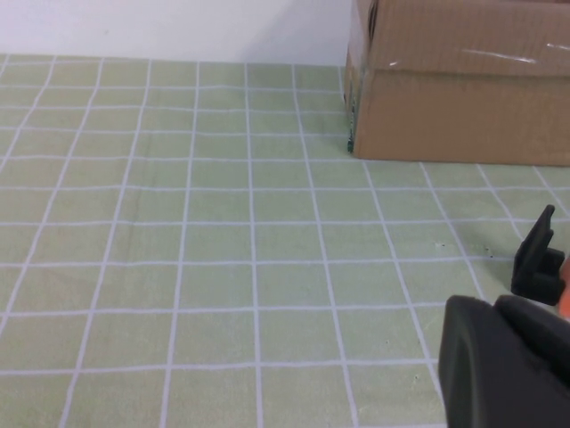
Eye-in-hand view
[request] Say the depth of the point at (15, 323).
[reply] Around 32.0 cm.
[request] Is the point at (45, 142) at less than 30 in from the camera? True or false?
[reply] true
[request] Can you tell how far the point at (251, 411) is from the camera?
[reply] Close to 28.8 cm.
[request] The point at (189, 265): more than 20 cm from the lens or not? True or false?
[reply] true
